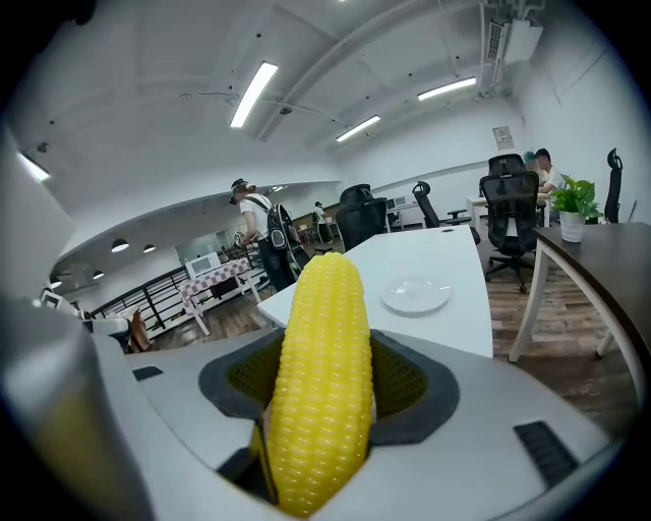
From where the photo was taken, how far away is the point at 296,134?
11.942 ft

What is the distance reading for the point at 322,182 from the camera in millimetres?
4915

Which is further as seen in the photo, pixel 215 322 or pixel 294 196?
pixel 294 196

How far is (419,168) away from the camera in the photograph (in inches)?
139.03

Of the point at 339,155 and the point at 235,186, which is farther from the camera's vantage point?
the point at 339,155

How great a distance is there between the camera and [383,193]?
4608 mm

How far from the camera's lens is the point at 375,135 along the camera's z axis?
152.70 inches

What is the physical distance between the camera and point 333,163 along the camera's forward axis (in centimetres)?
507.9

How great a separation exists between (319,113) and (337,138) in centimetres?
84.9

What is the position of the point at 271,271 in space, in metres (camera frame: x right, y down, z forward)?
(-0.494, 0.140, 1.324)

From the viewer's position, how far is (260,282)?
3.076 meters

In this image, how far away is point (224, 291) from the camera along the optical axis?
2.839 metres

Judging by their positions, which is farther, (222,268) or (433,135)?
(433,135)

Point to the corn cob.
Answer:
(323, 377)

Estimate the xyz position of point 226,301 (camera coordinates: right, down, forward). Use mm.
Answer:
(-2088, 965, 2816)

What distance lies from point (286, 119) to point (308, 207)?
340.8 centimetres

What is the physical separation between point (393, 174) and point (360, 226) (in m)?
4.075

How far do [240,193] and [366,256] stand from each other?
1367mm
